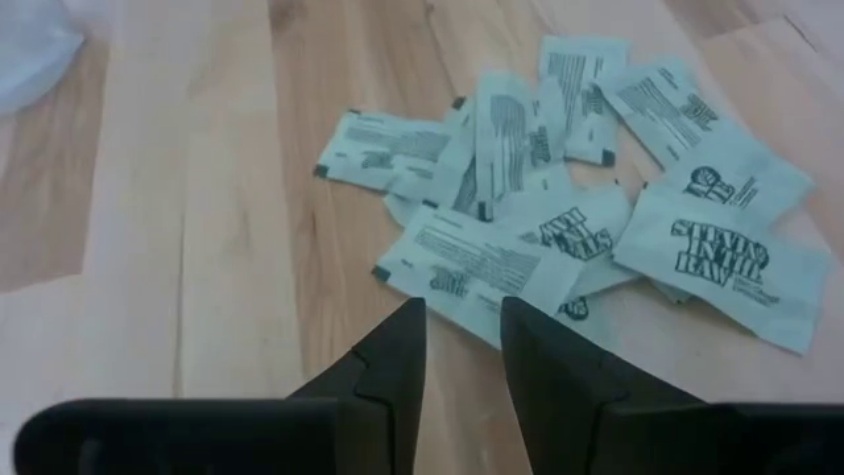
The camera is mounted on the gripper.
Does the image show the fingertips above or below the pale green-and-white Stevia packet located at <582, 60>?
Below

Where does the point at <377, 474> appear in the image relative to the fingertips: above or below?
Below

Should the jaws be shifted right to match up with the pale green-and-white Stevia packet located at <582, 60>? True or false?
True

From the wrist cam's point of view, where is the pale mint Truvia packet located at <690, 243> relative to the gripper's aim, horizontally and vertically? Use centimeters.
8.0 cm right and 0.3 cm up

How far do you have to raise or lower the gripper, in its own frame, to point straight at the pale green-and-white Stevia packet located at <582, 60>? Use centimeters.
6.4 cm up

